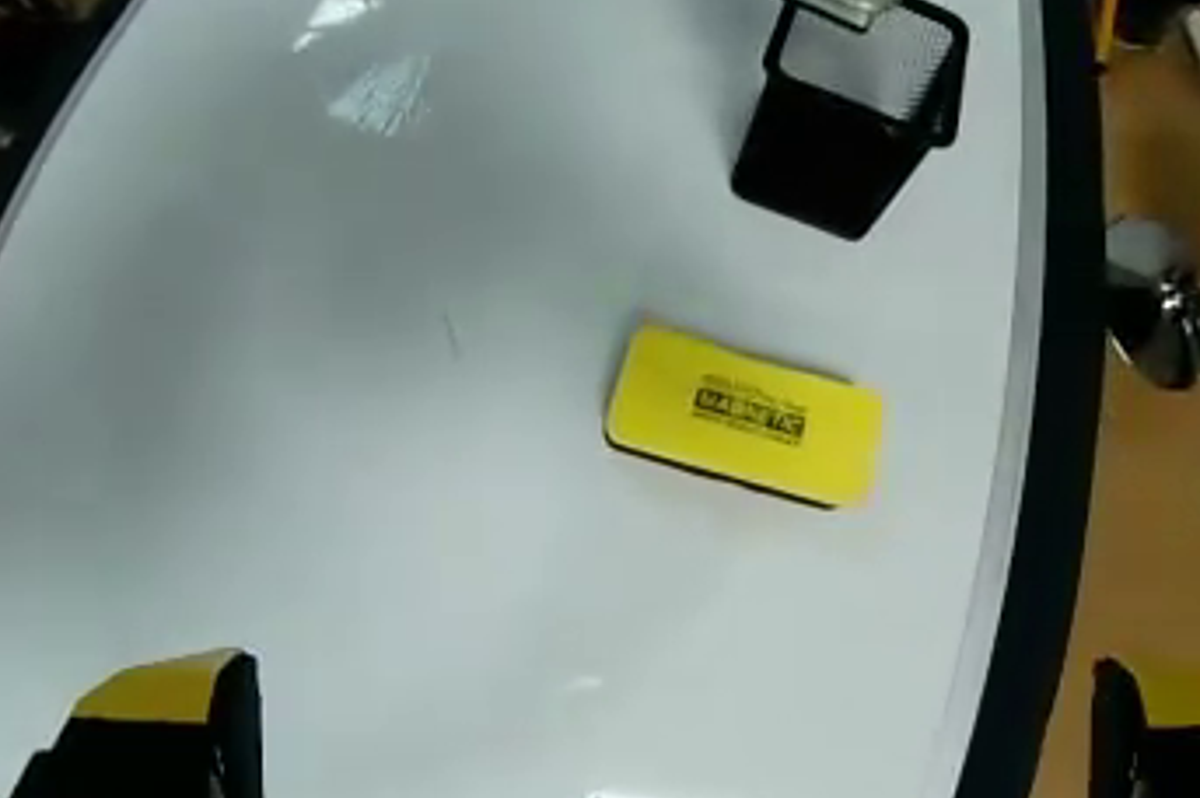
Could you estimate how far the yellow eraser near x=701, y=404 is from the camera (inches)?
11.5 in
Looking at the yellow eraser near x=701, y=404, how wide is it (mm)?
50 mm
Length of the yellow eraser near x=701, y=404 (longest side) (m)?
0.108 m
